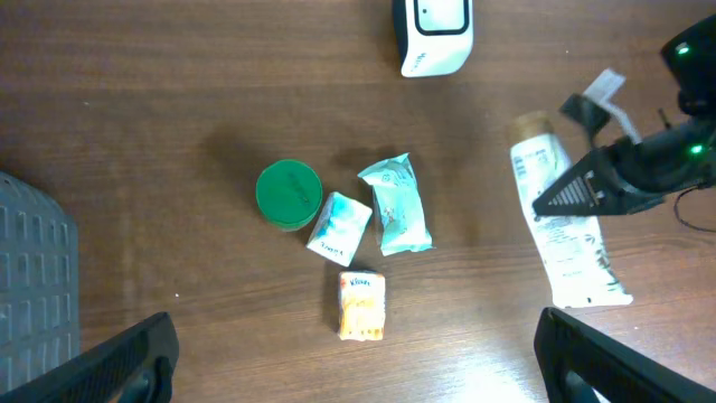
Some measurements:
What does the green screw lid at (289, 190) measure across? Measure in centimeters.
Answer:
6.3
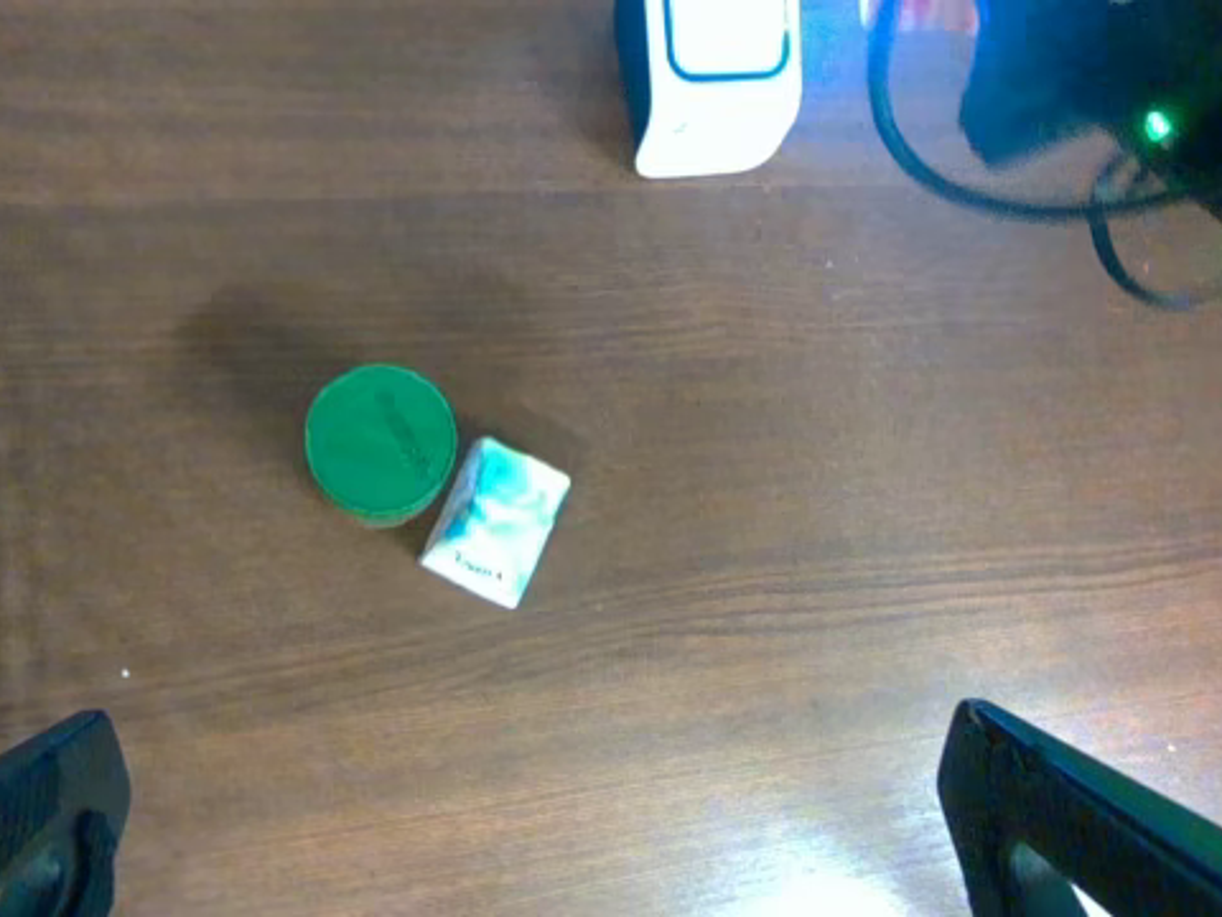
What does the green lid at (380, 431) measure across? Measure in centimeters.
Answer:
6.8
